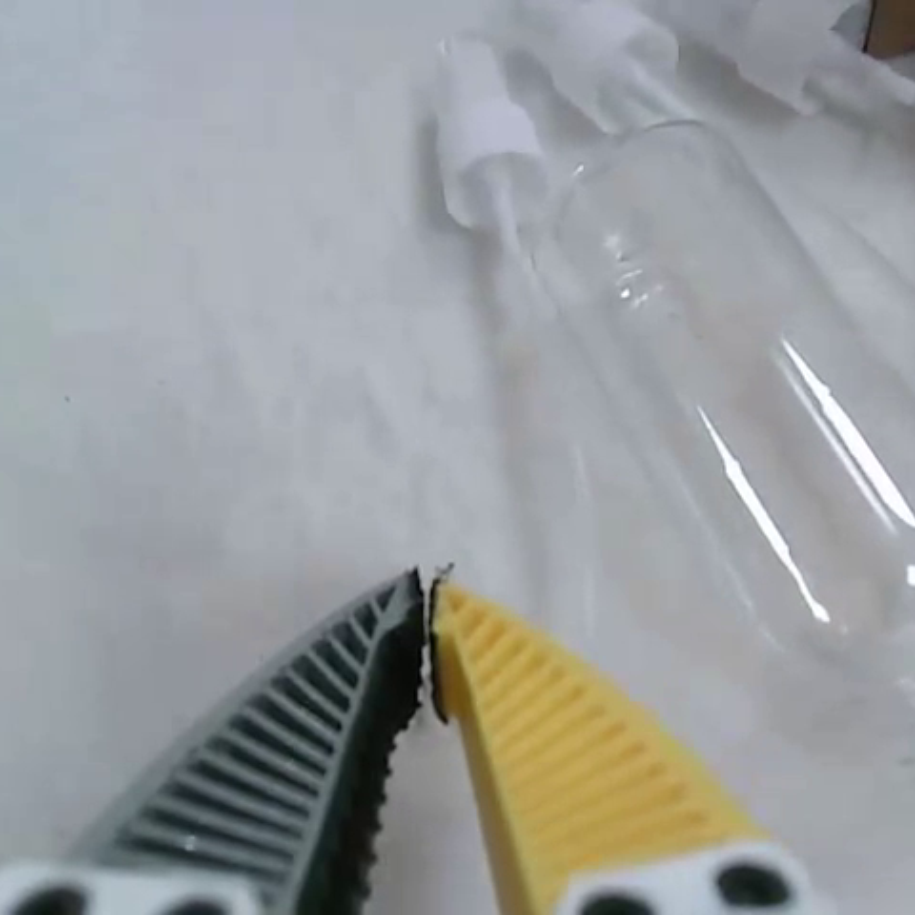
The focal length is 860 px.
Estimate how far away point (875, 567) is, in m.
0.15
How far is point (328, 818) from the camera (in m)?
0.09
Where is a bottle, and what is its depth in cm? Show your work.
Position in the image: (860, 542)
Edge pixels: (707, 538), (909, 390)
Span in the image = sqrt((909 - 707)**2 + (538 - 390)**2) = 250 px
Real span ~ 4.4 cm
Depth = focal length * real span / span in the image = 860 * 4.4 / 250 = 15.1 cm
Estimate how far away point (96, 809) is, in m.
0.18
